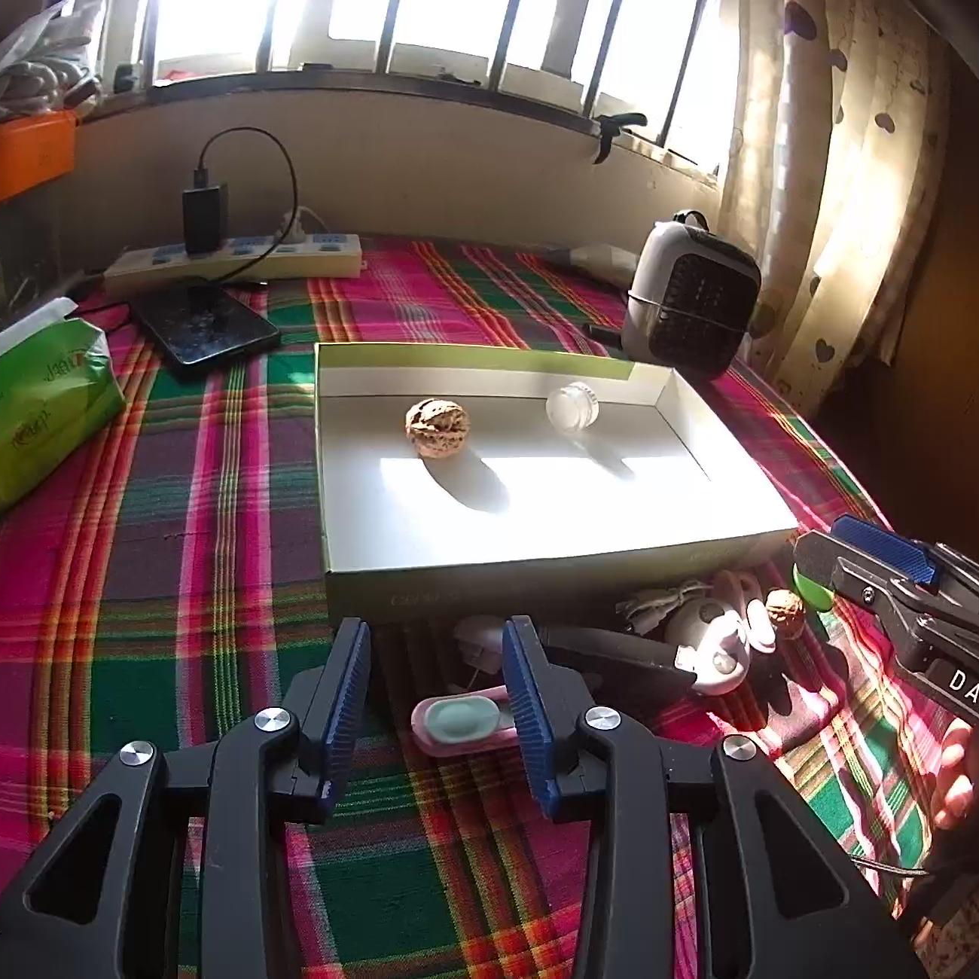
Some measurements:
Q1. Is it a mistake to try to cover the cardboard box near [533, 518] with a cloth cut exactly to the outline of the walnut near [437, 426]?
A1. yes

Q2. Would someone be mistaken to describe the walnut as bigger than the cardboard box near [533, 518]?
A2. yes

